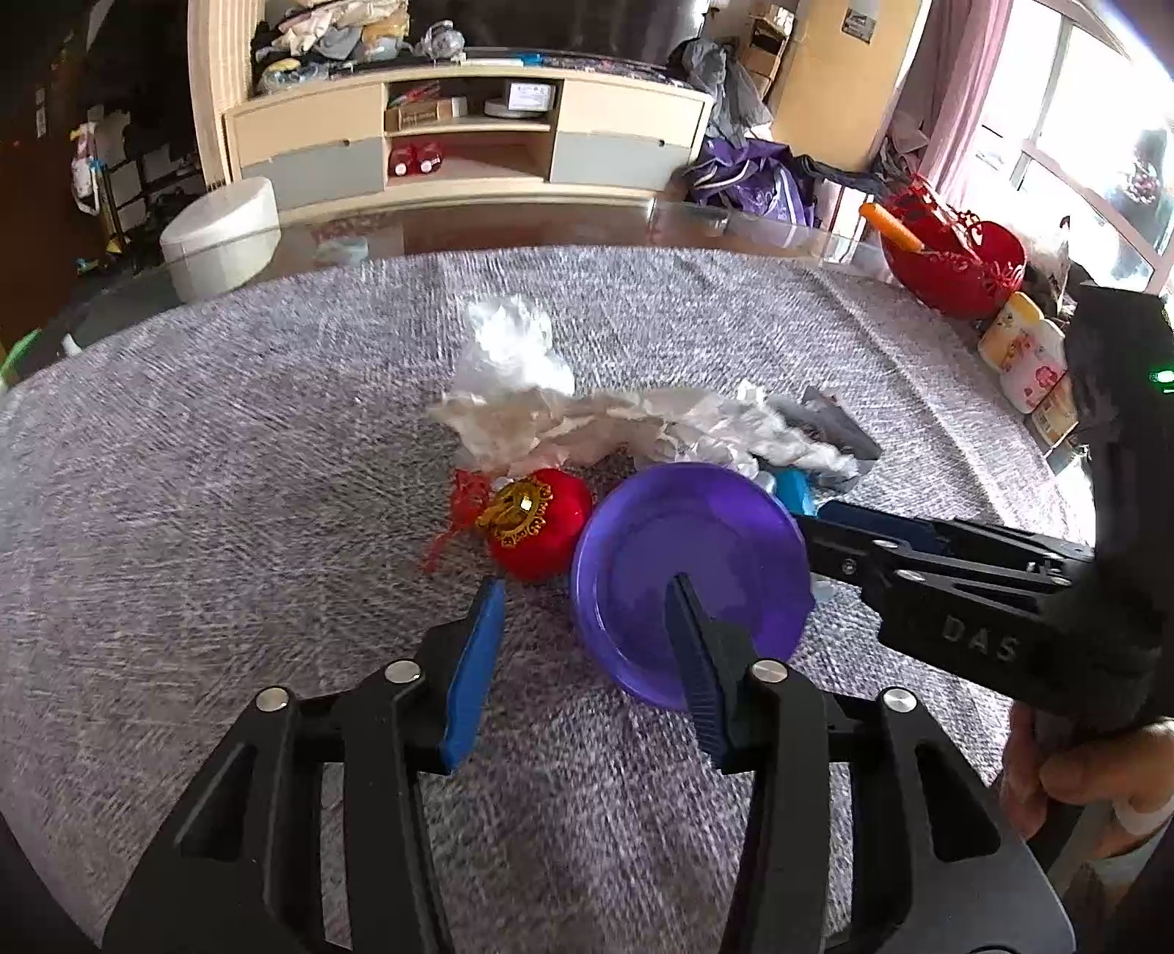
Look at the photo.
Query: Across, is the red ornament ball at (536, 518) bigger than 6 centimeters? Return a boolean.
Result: false
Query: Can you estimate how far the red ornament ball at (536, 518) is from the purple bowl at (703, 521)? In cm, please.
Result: roughly 5.3 centimeters
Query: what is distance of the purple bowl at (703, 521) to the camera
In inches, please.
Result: roughly 5.5 inches
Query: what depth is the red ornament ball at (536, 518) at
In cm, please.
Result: roughly 13.2 centimeters
